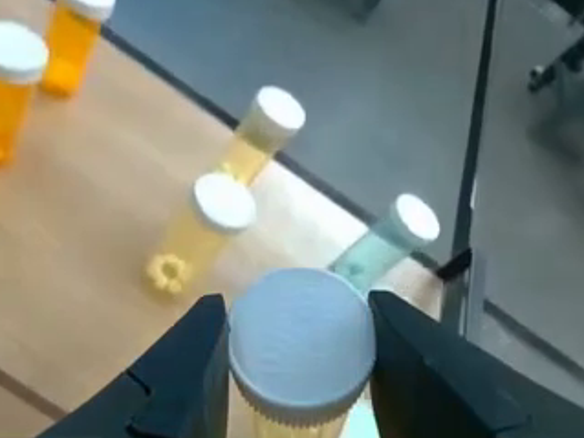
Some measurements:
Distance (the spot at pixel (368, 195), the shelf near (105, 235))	1.944 meters
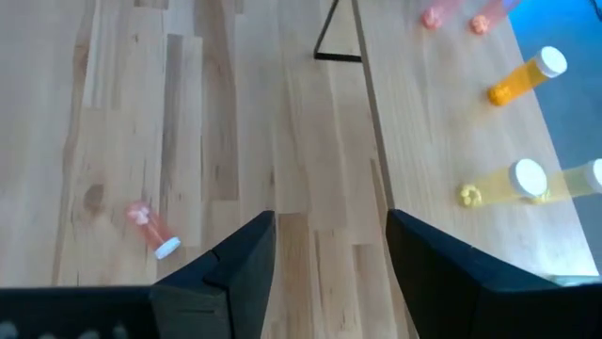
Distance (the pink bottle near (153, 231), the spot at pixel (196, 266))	0.301 meters
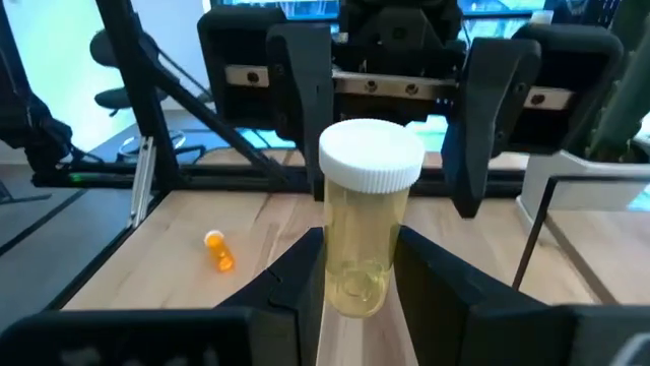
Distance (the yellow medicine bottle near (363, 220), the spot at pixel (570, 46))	0.134 meters
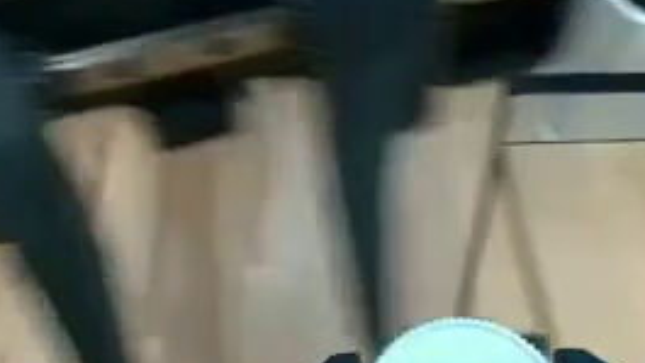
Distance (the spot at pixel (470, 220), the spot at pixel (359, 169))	0.358 meters
